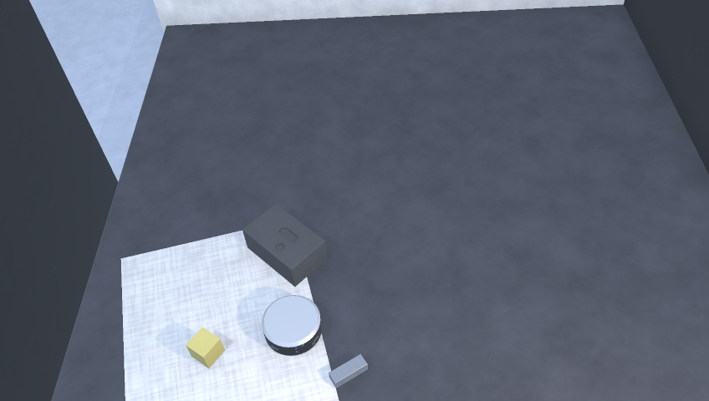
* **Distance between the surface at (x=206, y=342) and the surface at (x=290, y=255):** 0.177 metres
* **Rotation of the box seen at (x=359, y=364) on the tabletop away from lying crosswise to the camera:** 32 degrees
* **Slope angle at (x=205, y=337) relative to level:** 0 degrees
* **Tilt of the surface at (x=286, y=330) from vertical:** 90 degrees
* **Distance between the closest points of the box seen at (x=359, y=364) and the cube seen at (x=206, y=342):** 0.160 metres
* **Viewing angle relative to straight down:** 40 degrees
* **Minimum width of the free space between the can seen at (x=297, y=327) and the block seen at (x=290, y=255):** 0.034 metres
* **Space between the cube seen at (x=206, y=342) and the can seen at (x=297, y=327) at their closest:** 0.060 metres
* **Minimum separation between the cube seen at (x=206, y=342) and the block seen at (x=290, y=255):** 0.142 metres
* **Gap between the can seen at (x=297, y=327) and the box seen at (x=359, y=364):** 0.051 metres
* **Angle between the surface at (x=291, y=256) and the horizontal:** 0 degrees
